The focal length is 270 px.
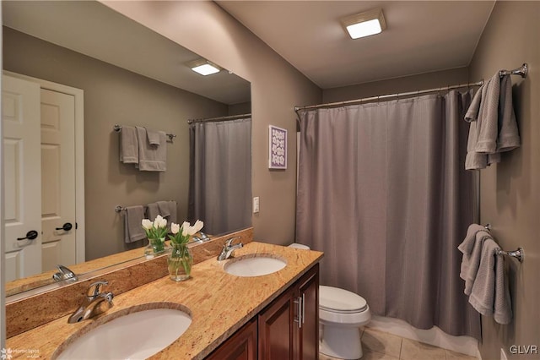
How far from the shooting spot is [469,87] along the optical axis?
2277mm

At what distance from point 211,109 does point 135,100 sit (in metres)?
0.51

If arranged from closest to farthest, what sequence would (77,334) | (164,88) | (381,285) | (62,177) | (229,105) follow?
(77,334), (62,177), (164,88), (229,105), (381,285)

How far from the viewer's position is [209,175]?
176cm

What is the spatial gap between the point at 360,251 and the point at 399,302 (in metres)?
0.51

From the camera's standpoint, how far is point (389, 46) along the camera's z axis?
2.25 meters

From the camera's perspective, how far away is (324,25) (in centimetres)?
195

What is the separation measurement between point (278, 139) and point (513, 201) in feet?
5.14

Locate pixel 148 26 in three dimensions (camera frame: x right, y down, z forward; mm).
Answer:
(-591, -742, 1326)

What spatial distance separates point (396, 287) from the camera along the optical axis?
2.30 metres

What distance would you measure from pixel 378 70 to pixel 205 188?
213 cm

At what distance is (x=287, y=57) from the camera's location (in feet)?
7.98

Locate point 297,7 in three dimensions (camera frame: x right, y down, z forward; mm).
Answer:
(175, -1103, 1749)

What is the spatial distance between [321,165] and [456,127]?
107cm

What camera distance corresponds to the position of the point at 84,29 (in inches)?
43.6

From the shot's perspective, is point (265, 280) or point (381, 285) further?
point (381, 285)

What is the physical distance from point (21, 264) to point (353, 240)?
2197mm

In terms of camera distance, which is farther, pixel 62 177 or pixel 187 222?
pixel 187 222

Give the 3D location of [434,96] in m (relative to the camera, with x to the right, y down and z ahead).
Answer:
(1.28, -0.64, 2.12)

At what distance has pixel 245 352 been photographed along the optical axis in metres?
1.03

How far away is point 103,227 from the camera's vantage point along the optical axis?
1189 millimetres

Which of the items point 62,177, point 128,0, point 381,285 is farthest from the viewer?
point 381,285
